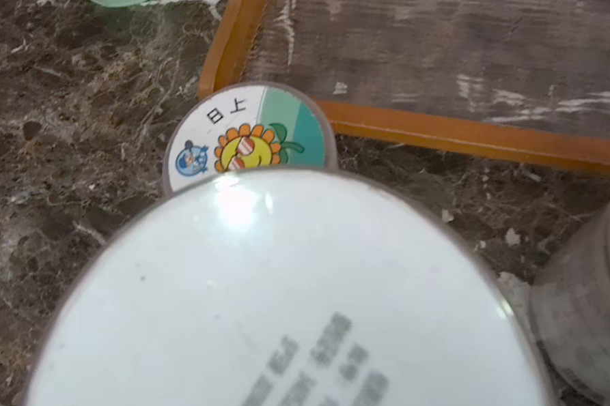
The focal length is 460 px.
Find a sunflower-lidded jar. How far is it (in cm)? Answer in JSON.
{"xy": [255, 126], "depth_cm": 22.0}
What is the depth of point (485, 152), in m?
0.269
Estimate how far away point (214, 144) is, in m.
0.219
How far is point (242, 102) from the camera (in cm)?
22.7
